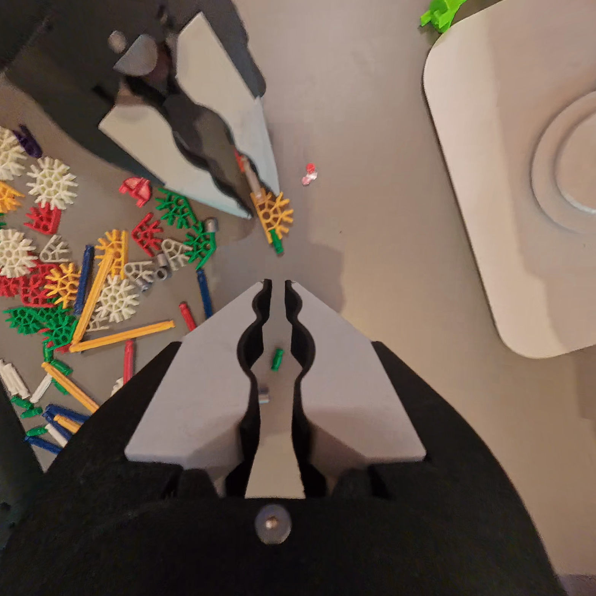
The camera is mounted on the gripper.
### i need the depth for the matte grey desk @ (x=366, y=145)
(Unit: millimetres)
The depth is 220 mm.

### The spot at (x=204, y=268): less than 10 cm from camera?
No

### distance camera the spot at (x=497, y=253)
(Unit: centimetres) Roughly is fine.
22 cm from the camera.

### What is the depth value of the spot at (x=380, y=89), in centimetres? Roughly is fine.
Close to 22 cm.

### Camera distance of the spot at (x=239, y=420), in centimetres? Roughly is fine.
It's 7 cm away.

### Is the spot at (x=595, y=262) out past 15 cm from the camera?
Yes

